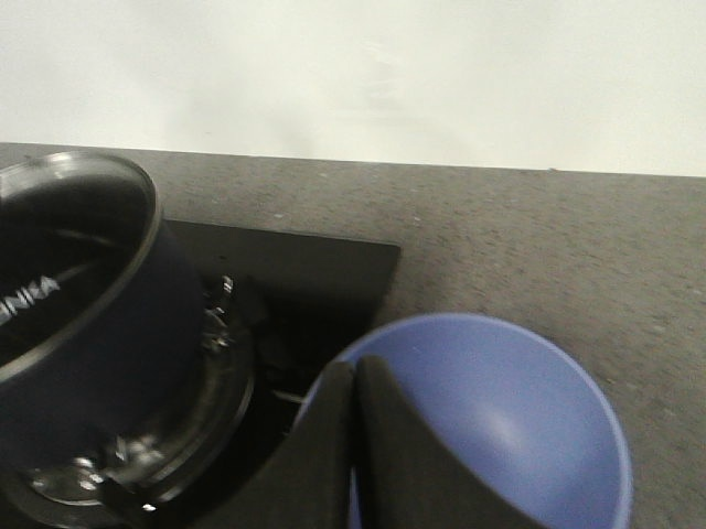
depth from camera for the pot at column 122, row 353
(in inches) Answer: 10.1 in
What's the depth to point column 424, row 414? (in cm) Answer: 31.2 cm
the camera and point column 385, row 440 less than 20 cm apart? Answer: yes
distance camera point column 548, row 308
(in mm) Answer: 370 mm
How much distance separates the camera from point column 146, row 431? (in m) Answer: 0.323 m
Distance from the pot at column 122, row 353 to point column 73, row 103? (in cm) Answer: 46.6 cm
